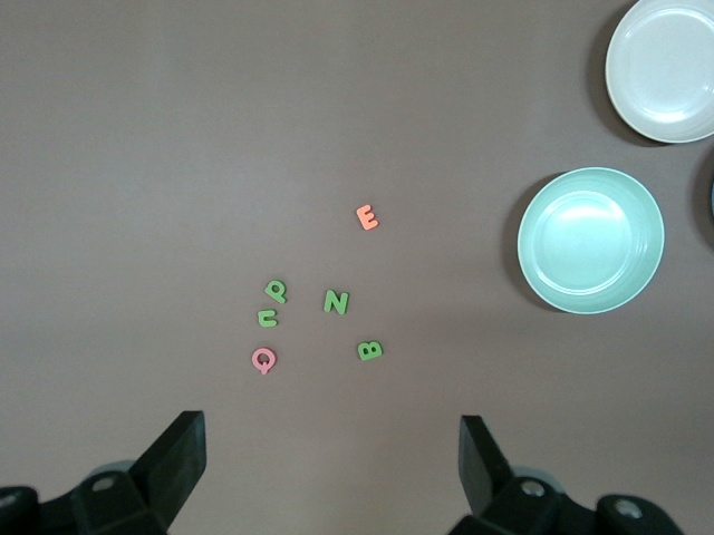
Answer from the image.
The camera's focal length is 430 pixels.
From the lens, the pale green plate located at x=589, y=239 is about 60 centimeters away.
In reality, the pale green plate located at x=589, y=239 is 20 centimeters wide.
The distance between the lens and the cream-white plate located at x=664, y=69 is 57 centimeters.
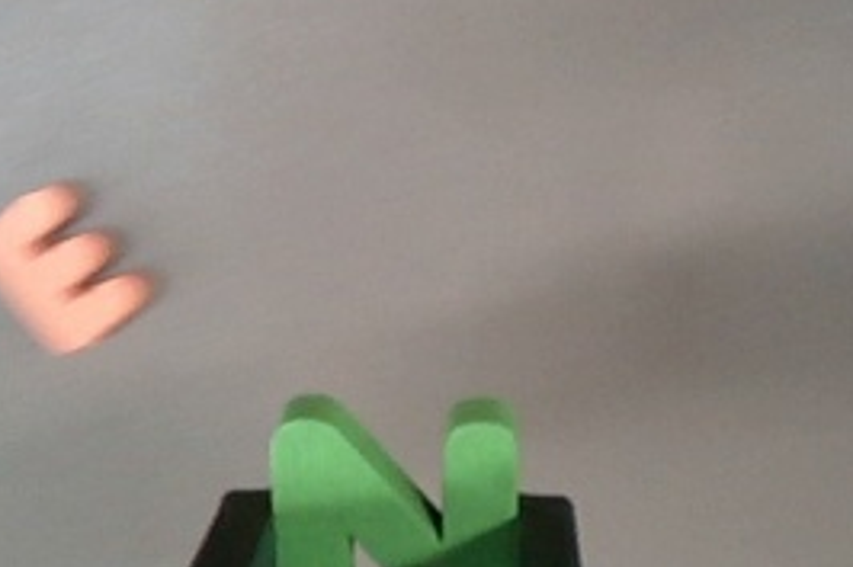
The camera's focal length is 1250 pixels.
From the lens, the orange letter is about 25 centimeters away.
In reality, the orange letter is 3 centimeters wide.
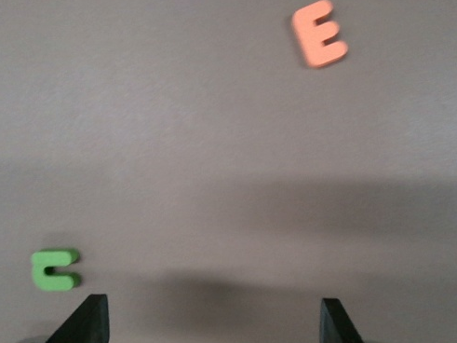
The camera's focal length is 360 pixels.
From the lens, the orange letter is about 19 centimeters away.
